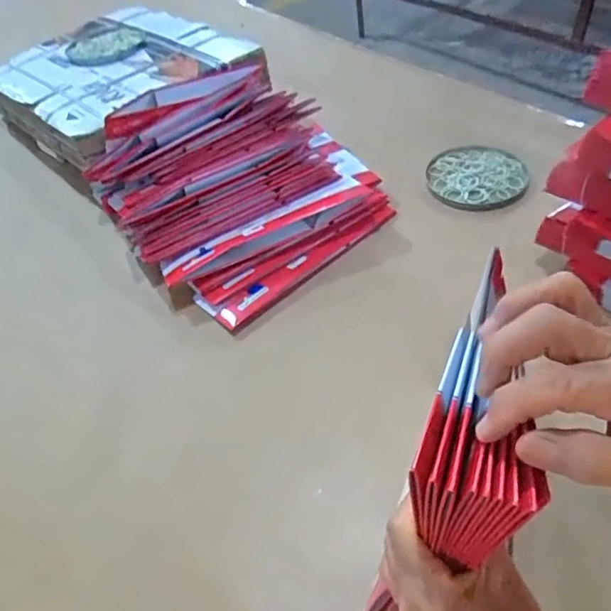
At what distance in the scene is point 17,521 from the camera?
2.037ft

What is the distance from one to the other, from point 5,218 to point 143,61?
41.0 centimetres

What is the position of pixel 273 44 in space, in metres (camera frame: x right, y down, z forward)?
(-0.074, -0.612, 1.293)

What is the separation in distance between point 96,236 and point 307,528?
0.615 m

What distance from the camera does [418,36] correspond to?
2.633 metres

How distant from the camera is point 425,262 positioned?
2.671 feet

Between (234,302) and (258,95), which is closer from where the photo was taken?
(234,302)

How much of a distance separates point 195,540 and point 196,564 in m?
0.026

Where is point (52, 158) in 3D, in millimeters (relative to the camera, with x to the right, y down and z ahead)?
(-510, -295, 1110)

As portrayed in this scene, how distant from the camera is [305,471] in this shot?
667 millimetres

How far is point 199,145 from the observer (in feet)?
3.085

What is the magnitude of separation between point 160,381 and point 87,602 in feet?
0.942

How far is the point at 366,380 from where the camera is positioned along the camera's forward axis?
0.689m

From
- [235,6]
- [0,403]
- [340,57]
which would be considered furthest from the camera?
[235,6]

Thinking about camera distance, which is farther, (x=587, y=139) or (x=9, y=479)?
(x=9, y=479)

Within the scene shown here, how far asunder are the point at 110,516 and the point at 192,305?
306mm

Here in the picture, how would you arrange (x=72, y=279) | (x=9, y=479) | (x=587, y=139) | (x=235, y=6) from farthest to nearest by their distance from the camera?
(x=235, y=6) > (x=72, y=279) > (x=9, y=479) > (x=587, y=139)

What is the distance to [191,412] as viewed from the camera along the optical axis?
73.3cm

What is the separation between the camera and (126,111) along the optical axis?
93.1cm

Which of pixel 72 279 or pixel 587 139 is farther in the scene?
pixel 72 279

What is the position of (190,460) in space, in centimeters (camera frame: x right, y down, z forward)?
(-14.5, 19.5, 69.2)

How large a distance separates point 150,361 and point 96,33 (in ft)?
2.783

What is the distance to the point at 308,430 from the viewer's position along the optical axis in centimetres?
68.0
